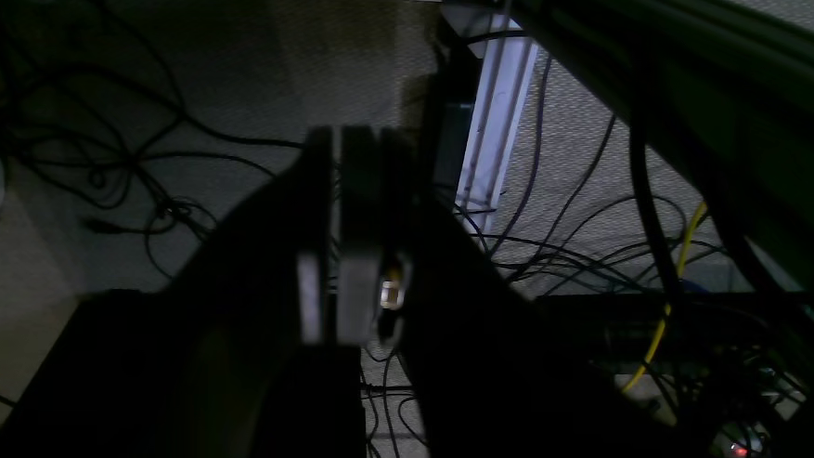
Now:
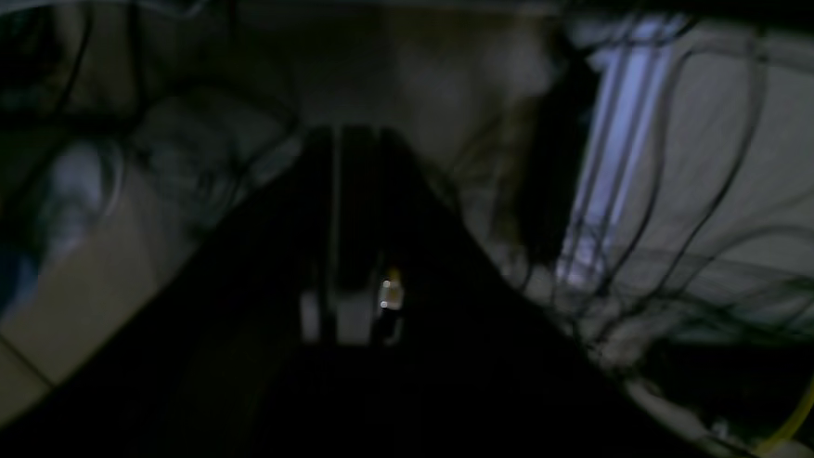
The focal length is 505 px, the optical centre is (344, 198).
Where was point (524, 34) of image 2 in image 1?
[407, 21]
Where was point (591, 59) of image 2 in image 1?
[473, 46]
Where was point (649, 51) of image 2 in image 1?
[526, 39]
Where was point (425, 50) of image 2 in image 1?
[308, 37]
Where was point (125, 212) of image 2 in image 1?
[14, 203]
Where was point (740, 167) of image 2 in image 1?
[611, 141]
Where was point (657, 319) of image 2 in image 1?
[540, 274]
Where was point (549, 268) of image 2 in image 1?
hidden
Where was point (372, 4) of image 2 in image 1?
out of view
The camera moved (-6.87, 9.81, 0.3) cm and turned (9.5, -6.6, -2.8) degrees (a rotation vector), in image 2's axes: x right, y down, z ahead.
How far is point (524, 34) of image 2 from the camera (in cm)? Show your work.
Same point in image 1: (407, 21)
Lens distortion: small
Corrected for the turn = (407, 21) rotated by (-9.5, 6.6, 2.8) degrees = (470, 112)
Parallax in y = 112 - 34 = 78 px
Pixels from centre = 112 - 198 = -86 px
Depth = (focal length × move down - pixels from centre × move ahead) / parallax = (505 × 9.81 - (-86) × 0.3) / 78 = (4954.05 - (-25.8)) / 78 = 4979.85 / 78 = 63.8 cm
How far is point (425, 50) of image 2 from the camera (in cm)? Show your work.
Same point in image 1: (308, 37)
Lens distortion: small
Corrected for the turn = (308, 37) rotated by (-9.5, 6.6, 2.8) degrees = (372, 125)
Parallax in y = 125 - 50 = 75 px
Pixels from centre = 125 - 198 = -73 px
Depth = (focal length × move down - pixels from centre × move ahead) / parallax = (505 × 9.81 - (-73) × 0.3) / 75 = (4954.05 - (-21.9)) / 75 = 4975.95 / 75 = 66.3 cm
